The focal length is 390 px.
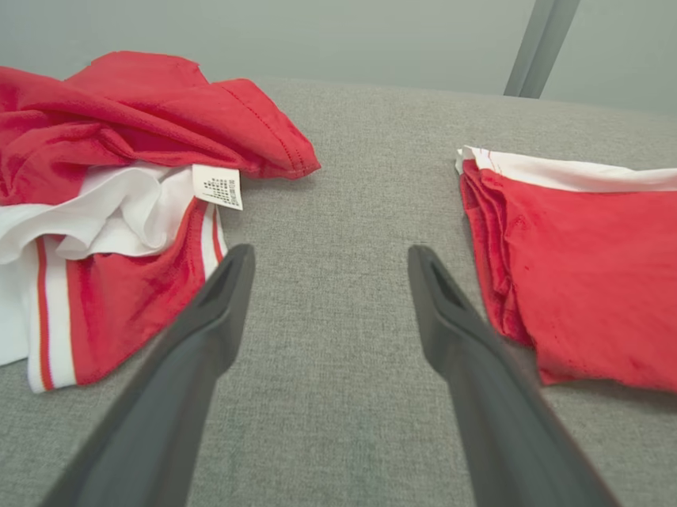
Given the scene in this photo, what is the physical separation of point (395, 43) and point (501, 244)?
55.4cm

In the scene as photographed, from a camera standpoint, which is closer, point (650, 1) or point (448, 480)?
point (448, 480)

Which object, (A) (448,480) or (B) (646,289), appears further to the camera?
(B) (646,289)

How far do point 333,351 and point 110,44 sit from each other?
2.381ft

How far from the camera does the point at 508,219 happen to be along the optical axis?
21.1 cm

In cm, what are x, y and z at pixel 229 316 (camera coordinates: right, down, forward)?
(-2.3, 1.3, 8.2)

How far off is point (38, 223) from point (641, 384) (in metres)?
0.26

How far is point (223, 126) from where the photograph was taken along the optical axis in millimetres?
211

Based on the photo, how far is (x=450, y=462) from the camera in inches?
5.84

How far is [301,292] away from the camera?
7.50 inches

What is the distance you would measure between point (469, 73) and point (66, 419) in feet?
2.42

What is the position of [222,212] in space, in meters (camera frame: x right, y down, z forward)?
(-0.068, -0.025, 0.224)

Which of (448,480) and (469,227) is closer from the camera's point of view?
(448,480)

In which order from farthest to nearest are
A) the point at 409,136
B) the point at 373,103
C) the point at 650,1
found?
the point at 650,1, the point at 373,103, the point at 409,136

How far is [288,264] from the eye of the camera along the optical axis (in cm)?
20.1

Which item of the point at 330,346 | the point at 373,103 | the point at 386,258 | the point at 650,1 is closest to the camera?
the point at 330,346

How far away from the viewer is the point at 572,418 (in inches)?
6.37

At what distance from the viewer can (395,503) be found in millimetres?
139

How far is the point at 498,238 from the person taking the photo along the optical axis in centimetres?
21.2

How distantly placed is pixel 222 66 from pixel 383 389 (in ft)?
2.19

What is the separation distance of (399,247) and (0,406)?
7.66 inches

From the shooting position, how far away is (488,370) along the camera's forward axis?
0.07 m

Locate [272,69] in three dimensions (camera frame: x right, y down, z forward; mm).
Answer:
(-116, -327, 659)
